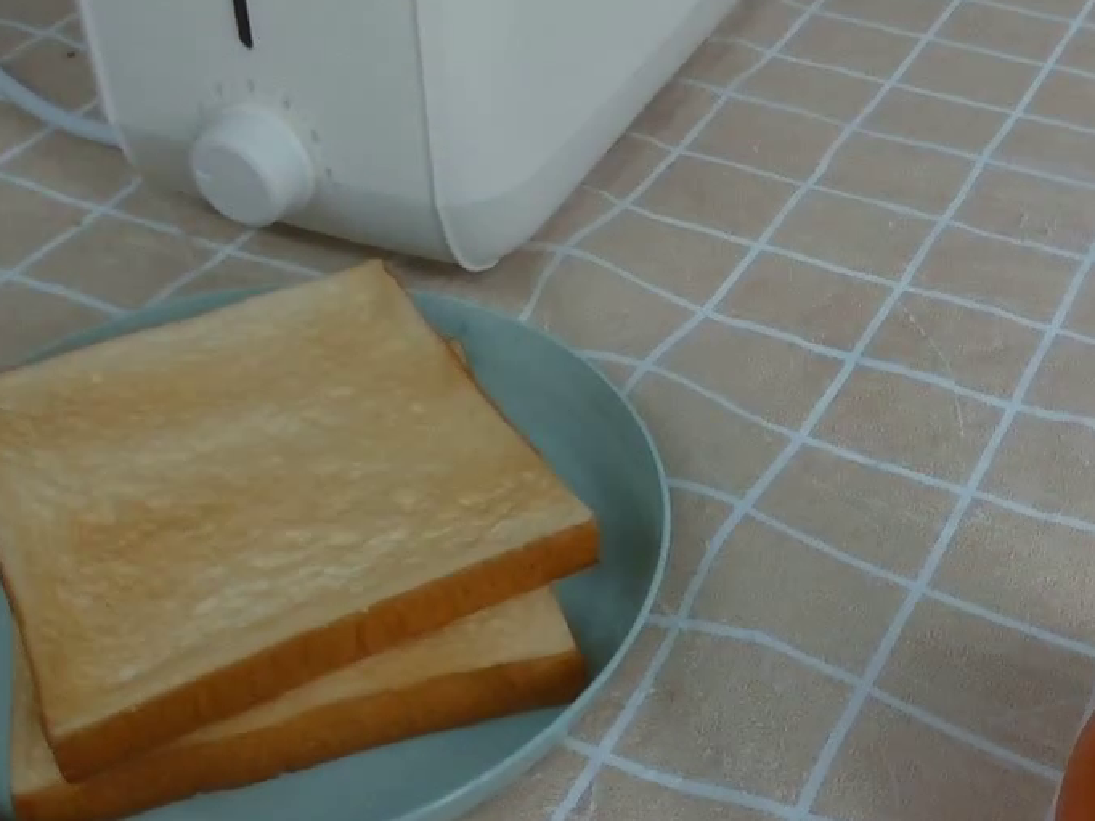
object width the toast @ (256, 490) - 11.2 centimetres
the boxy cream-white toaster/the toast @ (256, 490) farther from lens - The boxy cream-white toaster
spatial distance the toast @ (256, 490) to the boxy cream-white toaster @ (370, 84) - 12.1 centimetres
